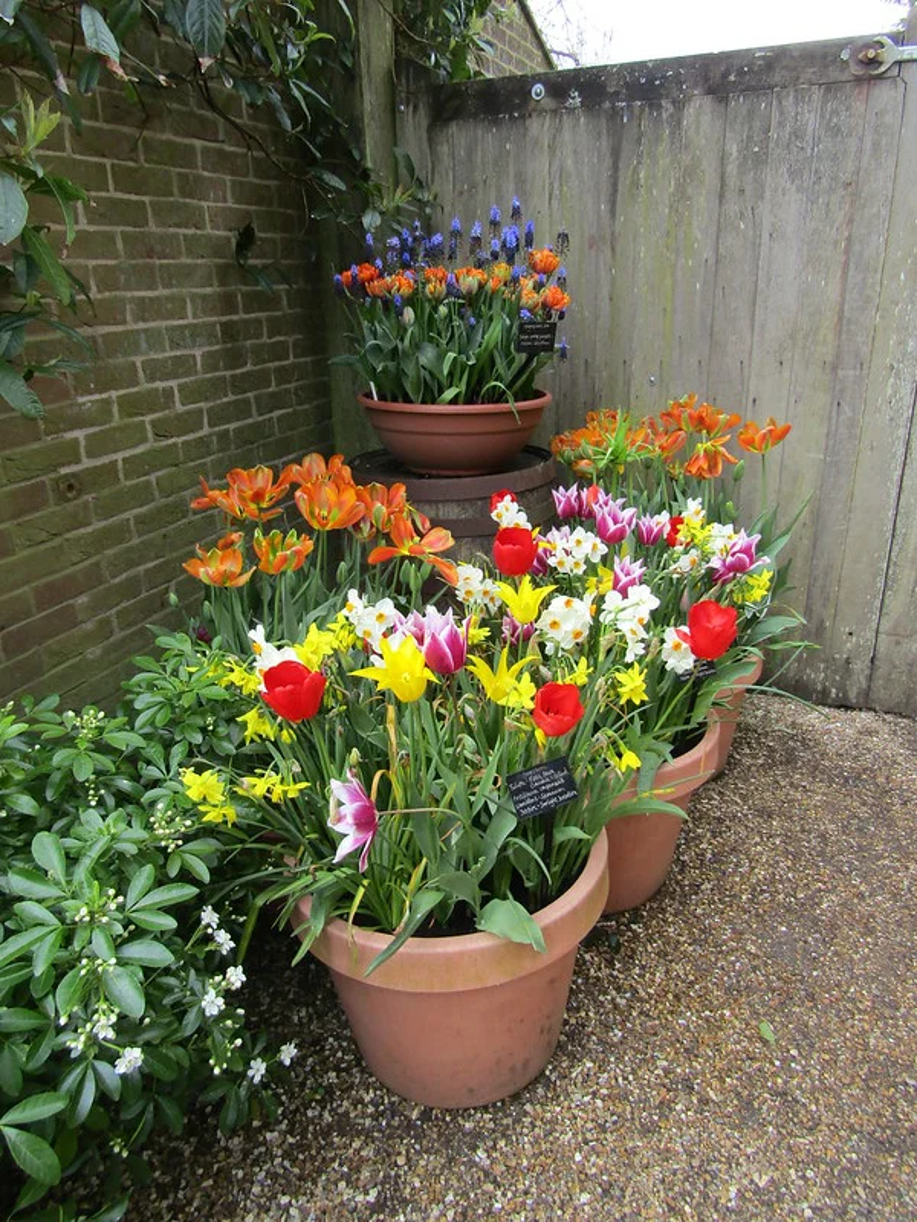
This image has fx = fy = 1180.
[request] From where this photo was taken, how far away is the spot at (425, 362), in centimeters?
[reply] 266.0 centimeters, roughly.
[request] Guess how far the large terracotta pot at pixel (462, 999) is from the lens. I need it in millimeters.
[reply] It's roughly 1842 millimeters from the lens.
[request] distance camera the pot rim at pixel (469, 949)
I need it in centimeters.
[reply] Looks like 177.3 centimeters.
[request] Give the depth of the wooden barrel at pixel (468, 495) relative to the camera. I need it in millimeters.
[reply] It's 2669 millimeters away.
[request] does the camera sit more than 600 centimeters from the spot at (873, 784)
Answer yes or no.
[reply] No
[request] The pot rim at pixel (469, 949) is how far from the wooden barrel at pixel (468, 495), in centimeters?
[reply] My estimate is 118.1 centimeters.
